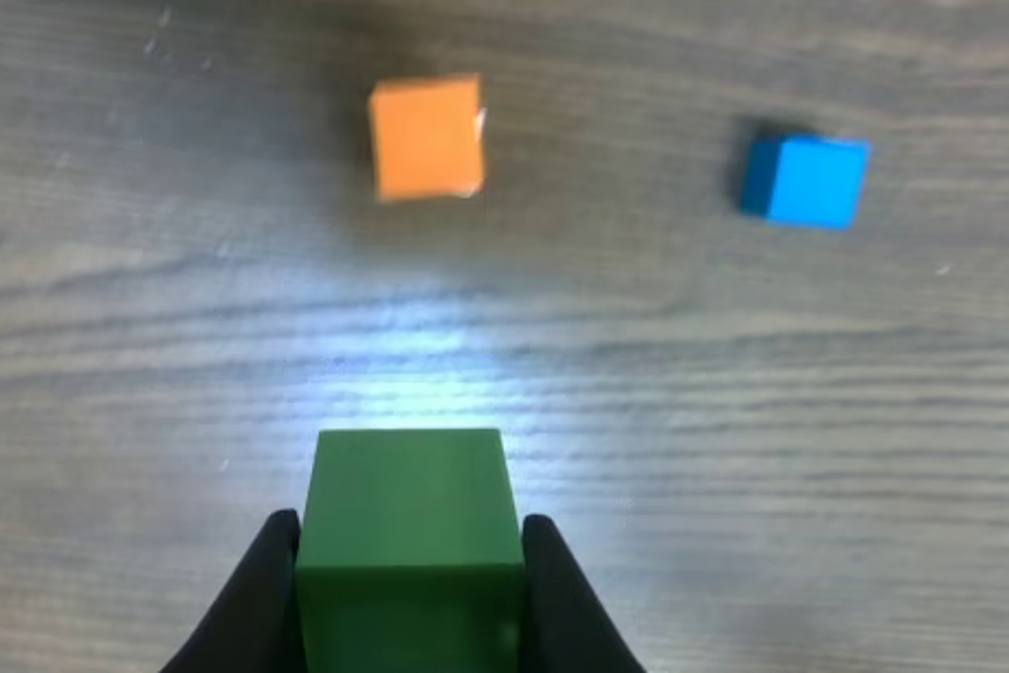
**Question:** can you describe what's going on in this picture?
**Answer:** a gripper with two dark fingers is holding a green block at the bottom of the view. below it is a greyish-brown wood-grain surface with an orange cube and a blue cube sitting apart on it. there's a bright patch of light reflecting off the surface near the green block.

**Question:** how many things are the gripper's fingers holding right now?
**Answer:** just one

**Question:** How much jaw opening does the orange cube seen at (427, 139) require? Answer in centimetres.
**Answer:** Roughly 3.0 cm.

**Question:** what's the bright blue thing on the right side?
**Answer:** a small blue cube

